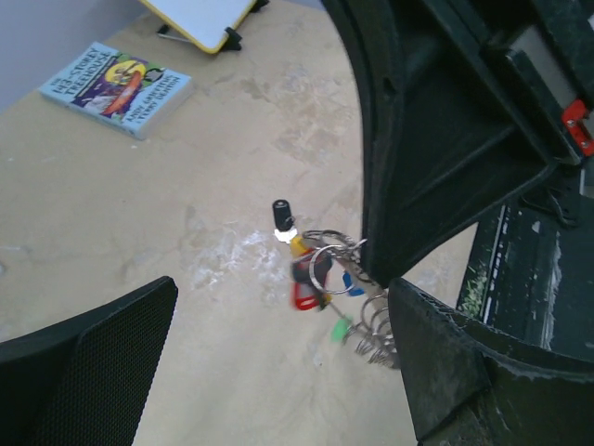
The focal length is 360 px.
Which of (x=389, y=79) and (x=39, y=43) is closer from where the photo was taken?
(x=389, y=79)

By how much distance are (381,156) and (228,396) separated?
0.966ft

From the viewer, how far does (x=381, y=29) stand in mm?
109

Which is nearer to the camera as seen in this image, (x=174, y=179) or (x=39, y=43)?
(x=174, y=179)

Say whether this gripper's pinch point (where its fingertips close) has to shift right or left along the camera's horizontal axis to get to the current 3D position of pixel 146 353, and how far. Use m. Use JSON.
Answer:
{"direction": "left", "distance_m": 0.044}

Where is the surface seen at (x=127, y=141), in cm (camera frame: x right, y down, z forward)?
(-25.1, -12.1, 51.6)

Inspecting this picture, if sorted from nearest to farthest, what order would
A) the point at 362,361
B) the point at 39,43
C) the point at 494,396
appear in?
the point at 494,396 → the point at 362,361 → the point at 39,43

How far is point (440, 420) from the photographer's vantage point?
3.77 inches

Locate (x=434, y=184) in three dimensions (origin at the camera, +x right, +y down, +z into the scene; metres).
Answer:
(0.051, -0.016, 0.138)

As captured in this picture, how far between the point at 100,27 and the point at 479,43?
0.739 m

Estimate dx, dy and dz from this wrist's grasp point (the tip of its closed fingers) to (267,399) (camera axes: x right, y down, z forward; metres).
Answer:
(-0.024, 0.138, 0.191)

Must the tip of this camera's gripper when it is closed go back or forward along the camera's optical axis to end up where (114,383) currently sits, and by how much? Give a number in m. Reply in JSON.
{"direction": "back", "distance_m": 0.050}

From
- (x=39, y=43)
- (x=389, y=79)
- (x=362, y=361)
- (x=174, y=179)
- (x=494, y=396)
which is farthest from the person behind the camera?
(x=39, y=43)

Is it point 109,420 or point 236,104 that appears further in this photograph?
point 236,104

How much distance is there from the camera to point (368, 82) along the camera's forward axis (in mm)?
136

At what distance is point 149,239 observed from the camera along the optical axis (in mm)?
430

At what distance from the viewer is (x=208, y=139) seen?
52.3cm

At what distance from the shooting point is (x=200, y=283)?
40.1 centimetres

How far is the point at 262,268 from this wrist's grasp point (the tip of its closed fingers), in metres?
0.268

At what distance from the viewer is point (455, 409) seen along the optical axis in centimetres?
8.7

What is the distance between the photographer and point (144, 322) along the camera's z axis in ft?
0.384

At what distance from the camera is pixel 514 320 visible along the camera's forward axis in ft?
1.264

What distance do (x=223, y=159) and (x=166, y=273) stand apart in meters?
0.181

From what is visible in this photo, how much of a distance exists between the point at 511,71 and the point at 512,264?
37.7 centimetres

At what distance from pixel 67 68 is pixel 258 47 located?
1.041ft

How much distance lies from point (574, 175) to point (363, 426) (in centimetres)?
43.8

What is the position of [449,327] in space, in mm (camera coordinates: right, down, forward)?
(38, 26, 93)
